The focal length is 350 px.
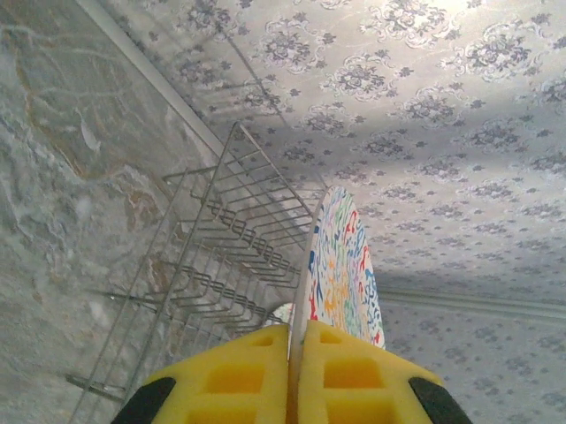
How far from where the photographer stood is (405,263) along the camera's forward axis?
0.798m

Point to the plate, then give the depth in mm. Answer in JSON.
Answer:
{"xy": [340, 264], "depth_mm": 172}

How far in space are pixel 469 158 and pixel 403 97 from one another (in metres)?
0.134

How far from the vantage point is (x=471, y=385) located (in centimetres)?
80.0

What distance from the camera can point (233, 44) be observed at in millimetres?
377

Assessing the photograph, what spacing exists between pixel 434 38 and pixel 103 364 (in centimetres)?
46.0

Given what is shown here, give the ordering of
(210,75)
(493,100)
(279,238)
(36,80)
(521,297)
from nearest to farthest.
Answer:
(36,80) < (493,100) < (210,75) < (279,238) < (521,297)

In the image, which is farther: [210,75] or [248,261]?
[248,261]

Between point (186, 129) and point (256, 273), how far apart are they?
272mm

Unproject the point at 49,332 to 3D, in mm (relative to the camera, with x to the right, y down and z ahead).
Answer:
(-217, 110, 313)

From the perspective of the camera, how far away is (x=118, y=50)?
0.374 metres

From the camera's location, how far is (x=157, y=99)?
0.420m

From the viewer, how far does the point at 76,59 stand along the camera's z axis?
1.095ft

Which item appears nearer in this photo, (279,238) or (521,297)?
(279,238)

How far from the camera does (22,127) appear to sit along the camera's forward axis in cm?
29.4

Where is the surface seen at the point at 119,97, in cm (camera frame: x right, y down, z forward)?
(-18.2, -12.5, 37.5)

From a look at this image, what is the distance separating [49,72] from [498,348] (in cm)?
98.3

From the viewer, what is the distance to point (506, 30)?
298 mm

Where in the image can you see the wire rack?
(221, 248)
